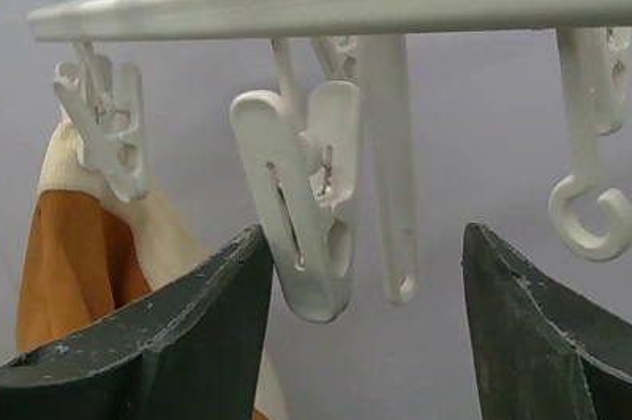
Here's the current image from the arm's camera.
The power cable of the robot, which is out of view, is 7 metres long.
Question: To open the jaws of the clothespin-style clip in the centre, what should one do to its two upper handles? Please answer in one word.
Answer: Squeeze

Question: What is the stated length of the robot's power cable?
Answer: The robot's power cable is 7 metres long.

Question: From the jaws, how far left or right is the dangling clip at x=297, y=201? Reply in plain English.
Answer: Close to 0.013 m left.

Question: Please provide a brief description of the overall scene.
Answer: White plastic clips hang from a white frame against a plain greyish background. A cream and orange-brown piece of fabric hangs at the left, and two dark gripper fingers extend into view from the bottom.

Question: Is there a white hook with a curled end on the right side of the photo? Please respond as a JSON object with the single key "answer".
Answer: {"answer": "yes"}

